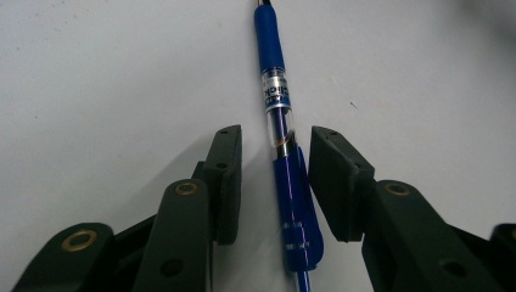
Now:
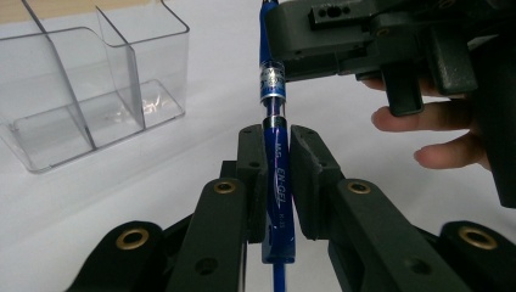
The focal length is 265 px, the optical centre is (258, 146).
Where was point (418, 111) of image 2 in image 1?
moved
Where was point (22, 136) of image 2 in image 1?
out of view
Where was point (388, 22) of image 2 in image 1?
moved
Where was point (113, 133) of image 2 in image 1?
out of view
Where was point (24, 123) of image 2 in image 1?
out of view
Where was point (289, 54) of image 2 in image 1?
moved
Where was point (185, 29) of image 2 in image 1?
out of view
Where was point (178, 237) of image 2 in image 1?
on the gripper
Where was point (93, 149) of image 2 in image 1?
out of view
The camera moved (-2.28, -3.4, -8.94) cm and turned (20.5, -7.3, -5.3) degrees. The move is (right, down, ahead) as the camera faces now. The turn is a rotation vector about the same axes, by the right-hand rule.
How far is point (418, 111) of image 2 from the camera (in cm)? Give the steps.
Same point in image 1: it moved, so can't triangulate
Depth by eye: about 15.5 cm
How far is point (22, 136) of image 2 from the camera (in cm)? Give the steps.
Same point in image 1: out of view, so can't triangulate
Depth by eye: about 16.1 cm
